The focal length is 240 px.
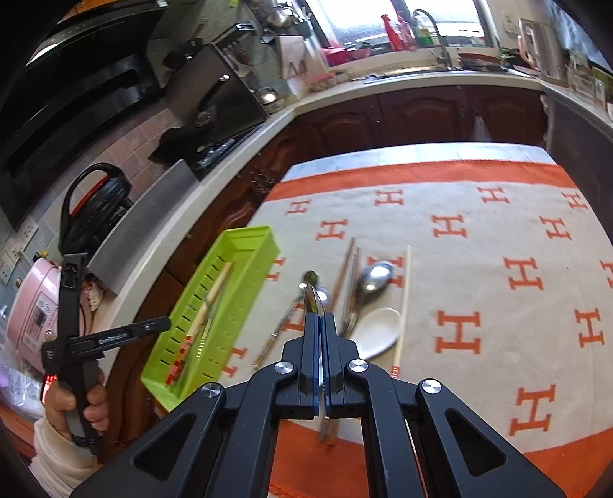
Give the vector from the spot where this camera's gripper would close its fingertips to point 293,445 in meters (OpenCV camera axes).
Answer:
(-0.024, 0.141, 0.049)

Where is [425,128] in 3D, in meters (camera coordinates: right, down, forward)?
(0.435, -0.537, 0.755)

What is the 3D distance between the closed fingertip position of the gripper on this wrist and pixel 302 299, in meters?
0.17

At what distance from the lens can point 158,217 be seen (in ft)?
1.42

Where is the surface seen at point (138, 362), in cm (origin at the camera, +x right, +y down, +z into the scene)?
(-36.1, 20.0, 34.0)

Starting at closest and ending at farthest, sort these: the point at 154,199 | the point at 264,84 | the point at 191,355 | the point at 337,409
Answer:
the point at 337,409 → the point at 191,355 → the point at 154,199 → the point at 264,84

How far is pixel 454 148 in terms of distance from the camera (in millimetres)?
399

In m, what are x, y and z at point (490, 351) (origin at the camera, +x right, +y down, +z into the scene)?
(0.163, 0.083, 0.165)

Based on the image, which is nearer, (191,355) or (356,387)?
(356,387)

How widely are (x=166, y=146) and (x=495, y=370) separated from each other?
0.93m

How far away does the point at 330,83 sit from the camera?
0.97 metres

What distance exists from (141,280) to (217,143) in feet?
1.99

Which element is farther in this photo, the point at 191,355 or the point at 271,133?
the point at 271,133

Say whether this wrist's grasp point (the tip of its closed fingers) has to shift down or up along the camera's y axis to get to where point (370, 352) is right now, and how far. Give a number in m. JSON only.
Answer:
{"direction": "down", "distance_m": 0.049}

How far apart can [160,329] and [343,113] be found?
949 mm

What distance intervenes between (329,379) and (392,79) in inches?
39.97

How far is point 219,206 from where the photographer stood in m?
0.56

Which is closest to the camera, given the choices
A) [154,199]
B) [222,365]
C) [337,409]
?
[337,409]

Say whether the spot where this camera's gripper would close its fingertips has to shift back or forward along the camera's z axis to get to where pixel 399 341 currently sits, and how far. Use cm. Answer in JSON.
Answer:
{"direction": "forward", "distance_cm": 8.3}

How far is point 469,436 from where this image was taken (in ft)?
0.15

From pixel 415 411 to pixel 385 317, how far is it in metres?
0.17

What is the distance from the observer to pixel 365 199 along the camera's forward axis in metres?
0.38

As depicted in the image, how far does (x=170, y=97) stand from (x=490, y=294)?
1.37m

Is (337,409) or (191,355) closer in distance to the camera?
(337,409)

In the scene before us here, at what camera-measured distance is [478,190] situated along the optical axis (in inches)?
11.61

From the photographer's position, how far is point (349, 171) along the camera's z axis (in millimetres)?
465

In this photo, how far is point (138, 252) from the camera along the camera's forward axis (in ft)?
1.28
